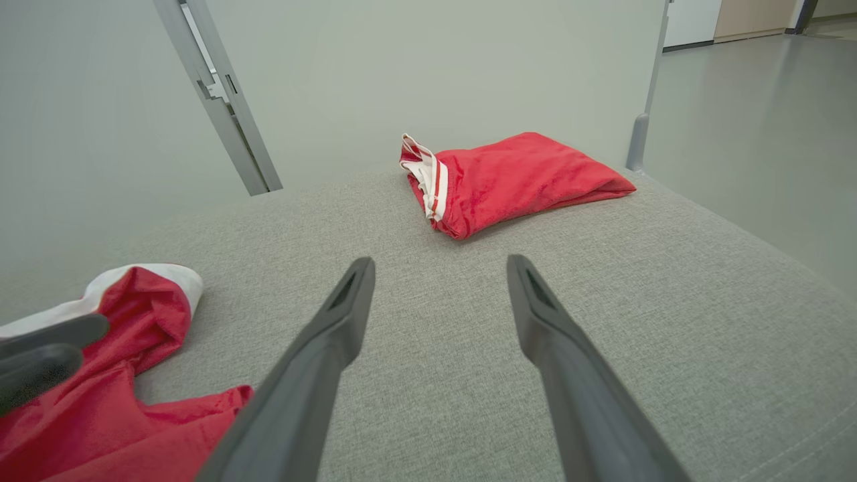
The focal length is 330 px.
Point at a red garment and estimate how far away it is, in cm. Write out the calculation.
Location: (486, 185)
Opposite edges: (412, 187), (632, 184)
Size in the image = √((632 - 412)² + (187 - 184)²) = 220 px
True size ≈ 22.2 cm
Distance from the camera = focal length · true size / size in the image = 330 · 22.2 / 220 = 33.3 cm
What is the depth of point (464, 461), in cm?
16.9
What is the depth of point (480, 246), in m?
0.29
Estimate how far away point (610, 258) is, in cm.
26.2
